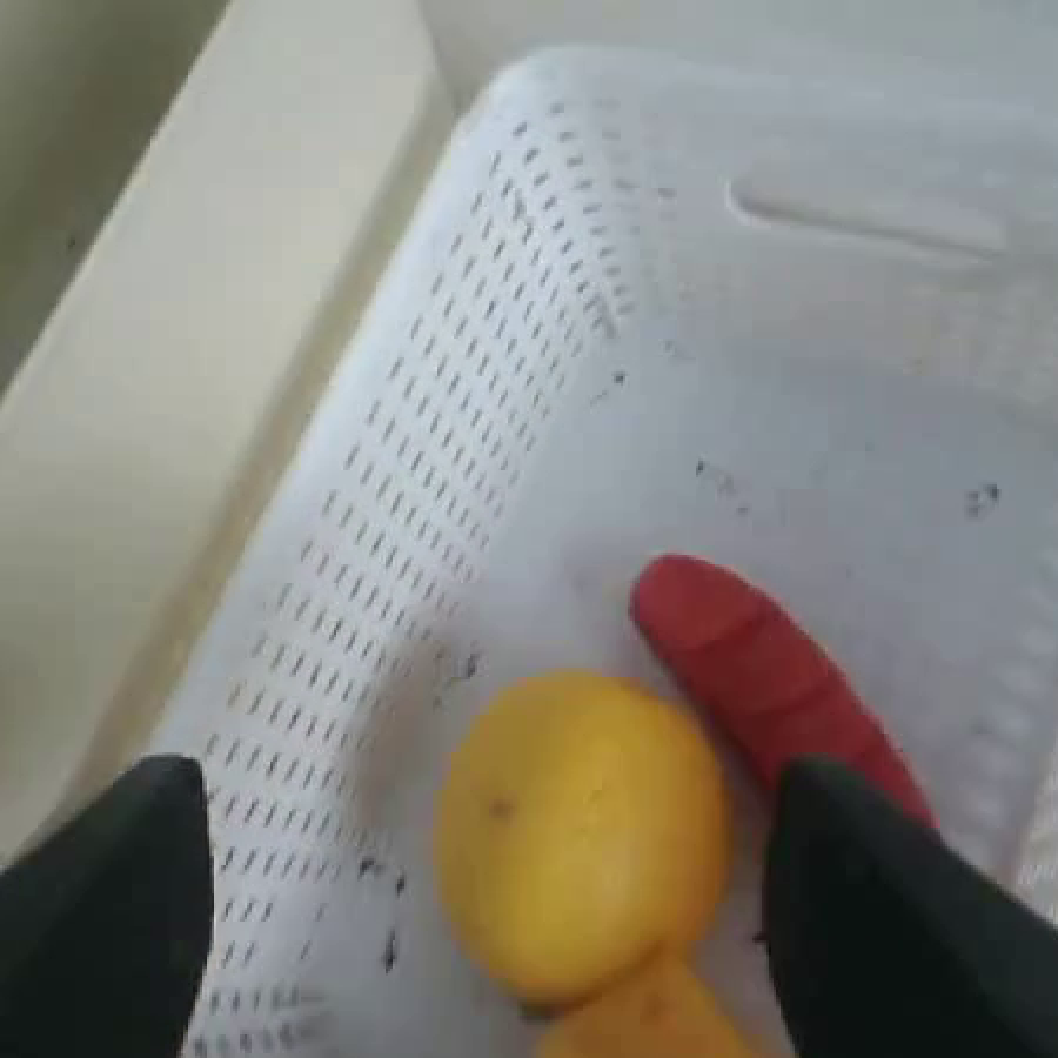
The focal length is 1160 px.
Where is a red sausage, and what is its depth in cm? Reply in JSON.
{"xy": [737, 652], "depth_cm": 23.4}
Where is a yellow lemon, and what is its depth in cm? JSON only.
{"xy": [579, 847], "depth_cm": 20.2}
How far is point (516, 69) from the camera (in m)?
0.226
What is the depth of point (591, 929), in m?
0.201
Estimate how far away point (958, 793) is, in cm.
23.7
